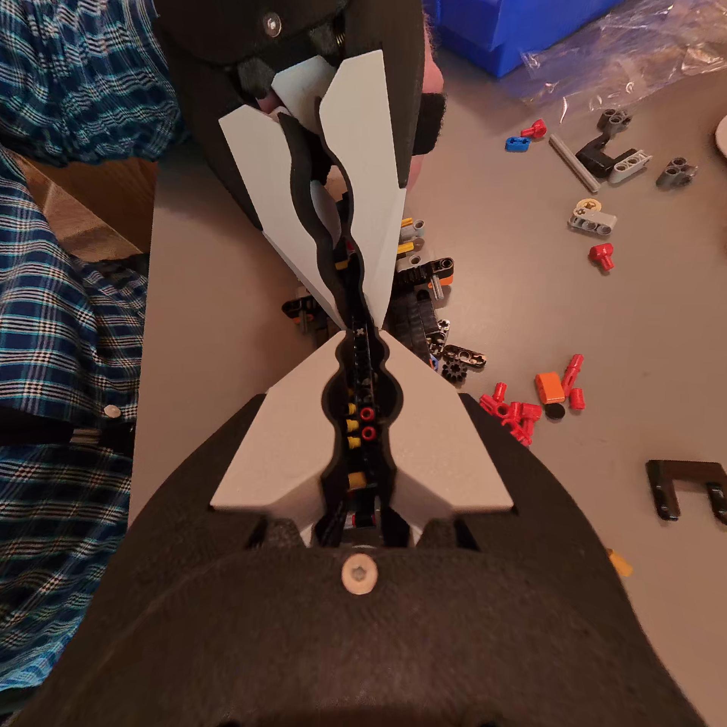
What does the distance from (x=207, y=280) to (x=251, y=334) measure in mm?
67

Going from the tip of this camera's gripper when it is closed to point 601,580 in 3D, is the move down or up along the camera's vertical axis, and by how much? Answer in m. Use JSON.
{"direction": "down", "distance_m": 0.052}

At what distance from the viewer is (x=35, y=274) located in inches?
7.48

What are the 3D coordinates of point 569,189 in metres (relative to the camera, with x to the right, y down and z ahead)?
(0.131, -0.111, 0.194)

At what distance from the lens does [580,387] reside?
6.02 inches

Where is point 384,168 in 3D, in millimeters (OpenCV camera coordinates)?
(8, -73, 114)

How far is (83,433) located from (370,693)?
227mm

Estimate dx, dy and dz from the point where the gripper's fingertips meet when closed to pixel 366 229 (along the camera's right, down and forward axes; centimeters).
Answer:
(0.1, -4.0, -2.8)

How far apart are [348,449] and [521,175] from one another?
213 mm

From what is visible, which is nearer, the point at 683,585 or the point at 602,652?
the point at 602,652

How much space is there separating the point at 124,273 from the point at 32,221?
0.437 feet

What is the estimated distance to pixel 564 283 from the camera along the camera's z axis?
0.17 meters

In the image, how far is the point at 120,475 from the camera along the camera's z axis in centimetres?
21.3

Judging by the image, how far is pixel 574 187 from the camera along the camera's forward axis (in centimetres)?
19.4

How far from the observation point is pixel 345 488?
0.12 meters

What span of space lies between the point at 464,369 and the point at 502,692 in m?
0.14

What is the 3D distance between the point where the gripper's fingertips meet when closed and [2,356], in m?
0.20

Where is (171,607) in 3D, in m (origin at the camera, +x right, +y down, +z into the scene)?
(-0.029, 0.036, 0.045)

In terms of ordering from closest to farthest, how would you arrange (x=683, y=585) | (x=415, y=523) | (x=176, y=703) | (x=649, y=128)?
1. (x=176, y=703)
2. (x=415, y=523)
3. (x=683, y=585)
4. (x=649, y=128)

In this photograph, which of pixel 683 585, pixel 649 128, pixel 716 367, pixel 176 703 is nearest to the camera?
pixel 176 703

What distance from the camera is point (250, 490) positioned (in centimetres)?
6.6

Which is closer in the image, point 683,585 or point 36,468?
point 683,585

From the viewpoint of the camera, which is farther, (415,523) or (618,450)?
(618,450)

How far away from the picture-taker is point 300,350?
19.4cm

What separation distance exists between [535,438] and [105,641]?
0.528 feet

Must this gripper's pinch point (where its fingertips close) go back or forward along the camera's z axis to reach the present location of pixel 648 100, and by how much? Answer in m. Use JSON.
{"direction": "forward", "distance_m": 0.053}

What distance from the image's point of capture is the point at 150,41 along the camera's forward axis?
0.20 metres
